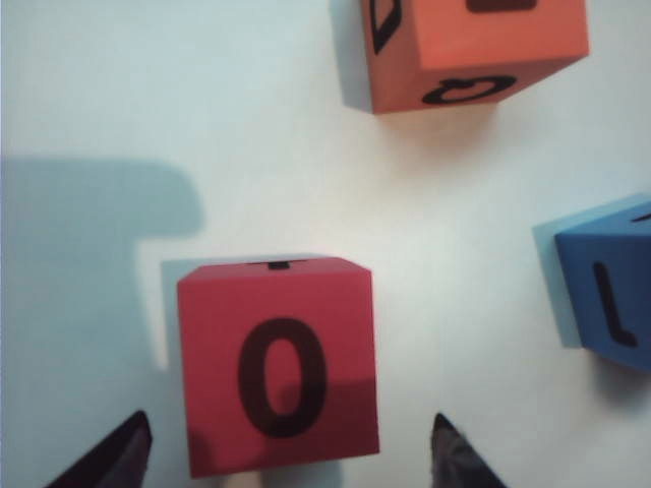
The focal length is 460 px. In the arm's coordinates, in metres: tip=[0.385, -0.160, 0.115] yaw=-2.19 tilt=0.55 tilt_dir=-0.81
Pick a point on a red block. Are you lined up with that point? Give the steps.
Red block: at (279, 351)
Where the gripper would land: (286, 392)
Offset right in the picture ≈ -0.002 m
Offset up in the picture ≈ 0.011 m
Picture right, in the arm's axes = (cos(yaw), sin(yaw)) = (cos(-2.19), sin(-2.19)) = (-0.580, -0.814)
Picture up, in the arm's axes = (-sin(yaw), cos(yaw)) = (0.814, -0.580)
Move = offset right * picture right + offset up * picture up = -0.002 * (-0.580, -0.814) + 0.011 * (0.814, -0.580) = (0.010, -0.005) m
Goal = tip + move = (0.385, -0.160) + (0.010, -0.005) = (0.395, -0.165) m
Distance to move = sqrt(0.010^2 + (-0.005)^2) = 0.011 m
Lined up (within 0.02 m)? 0.011 < 0.02, so yes
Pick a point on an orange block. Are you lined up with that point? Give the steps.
Orange block: at (437, 53)
Where the gripper would land: (286, 392)
Offset right in the picture ≈ 0.037 m
Offset up in the picture ≈ 0.091 m
Picture right, in the arm's axes = (cos(yaw), sin(yaw)) = (cos(-2.19), sin(-2.19)) = (-0.580, -0.814)
Picture up, in the arm's axes = (-sin(yaw), cos(yaw)) = (0.814, -0.580)
Move = offset right * picture right + offset up * picture up = 0.037 * (-0.580, -0.814) + 0.091 * (0.814, -0.580) = (0.053, -0.083) m
Goal = tip + move = (0.385, -0.160) + (0.053, -0.083) = (0.438, -0.243) m
Distance to move = sqrt(0.053^2 + (-0.083)^2) = 0.098 m
Lined up (within 0.02 m)? 0.098 >= 0.02, so no
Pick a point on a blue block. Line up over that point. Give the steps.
Blue block: at (604, 253)
Where the gripper would land: (286, 392)
Offset right in the picture ≈ 0.109 m
Offset up in the picture ≈ 0.040 m
Picture right, in the arm's axes = (cos(yaw), sin(yaw)) = (cos(-2.19), sin(-2.19)) = (-0.580, -0.814)
Picture up, in the arm's axes = (-sin(yaw), cos(yaw)) = (0.814, -0.580)
Move = offset right * picture right + offset up * picture up = 0.109 * (-0.580, -0.814) + 0.040 * (0.814, -0.580) = (-0.031, -0.112) m
Goal = tip + move = (0.385, -0.160) + (-0.031, -0.112) = (0.354, -0.272) m
Distance to move = sqrt((-0.031)^2 + (-0.112)^2) = 0.116 m
Lined up already (within 0.02 m)? 0.116 >= 0.02, so no
